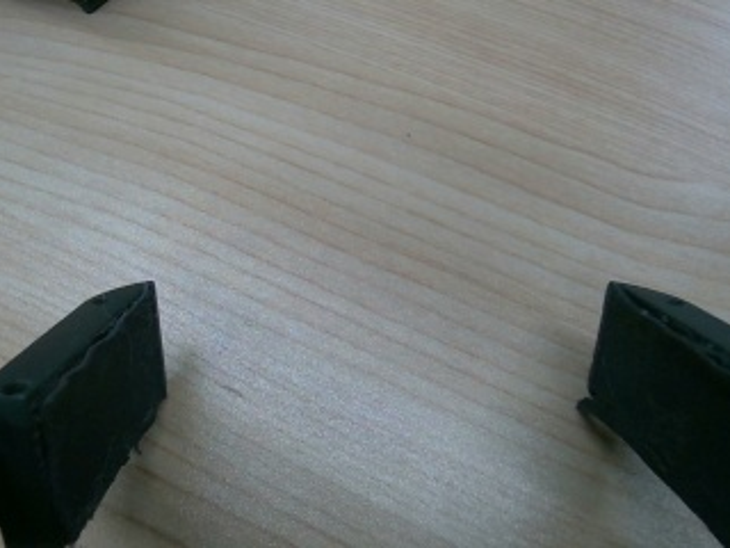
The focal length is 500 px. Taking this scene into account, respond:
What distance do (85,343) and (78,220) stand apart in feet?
0.21

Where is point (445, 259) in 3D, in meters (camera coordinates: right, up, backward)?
(0.018, 0.003, -0.115)

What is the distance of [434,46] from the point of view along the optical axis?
148 millimetres

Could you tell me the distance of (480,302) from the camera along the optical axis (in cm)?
11.0

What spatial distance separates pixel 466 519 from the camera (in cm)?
9.0

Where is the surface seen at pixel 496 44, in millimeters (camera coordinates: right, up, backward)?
(39, 68, -150)

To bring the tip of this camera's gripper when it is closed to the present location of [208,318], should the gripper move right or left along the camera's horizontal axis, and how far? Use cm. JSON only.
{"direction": "left", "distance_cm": 3.5}

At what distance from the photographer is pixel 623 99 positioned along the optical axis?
0.14 m

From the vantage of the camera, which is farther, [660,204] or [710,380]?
[660,204]

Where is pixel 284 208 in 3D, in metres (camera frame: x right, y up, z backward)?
(-0.020, 0.016, -0.119)

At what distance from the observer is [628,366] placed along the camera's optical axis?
0.08m

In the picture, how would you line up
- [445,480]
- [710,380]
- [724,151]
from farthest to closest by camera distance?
[724,151], [445,480], [710,380]

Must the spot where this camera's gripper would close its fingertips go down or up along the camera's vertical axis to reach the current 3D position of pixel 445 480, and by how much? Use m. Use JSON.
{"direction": "down", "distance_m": 0.032}

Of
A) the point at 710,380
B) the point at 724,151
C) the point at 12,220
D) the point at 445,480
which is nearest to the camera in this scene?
the point at 710,380

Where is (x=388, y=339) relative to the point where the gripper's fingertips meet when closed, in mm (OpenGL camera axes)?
(3, -7, 8)

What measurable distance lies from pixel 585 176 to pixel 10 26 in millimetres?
174

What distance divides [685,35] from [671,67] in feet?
0.05

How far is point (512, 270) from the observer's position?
0.11m

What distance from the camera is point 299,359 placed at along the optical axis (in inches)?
4.01

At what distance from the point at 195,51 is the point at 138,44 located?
0.059 ft

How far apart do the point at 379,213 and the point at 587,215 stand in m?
0.05

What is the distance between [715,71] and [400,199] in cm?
10.4

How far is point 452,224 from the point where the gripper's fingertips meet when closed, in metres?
0.03

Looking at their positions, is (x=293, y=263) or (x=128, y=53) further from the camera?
(x=128, y=53)

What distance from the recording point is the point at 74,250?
0.363ft

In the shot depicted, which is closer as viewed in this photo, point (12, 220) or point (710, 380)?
point (710, 380)

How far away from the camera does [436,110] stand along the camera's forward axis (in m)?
0.14
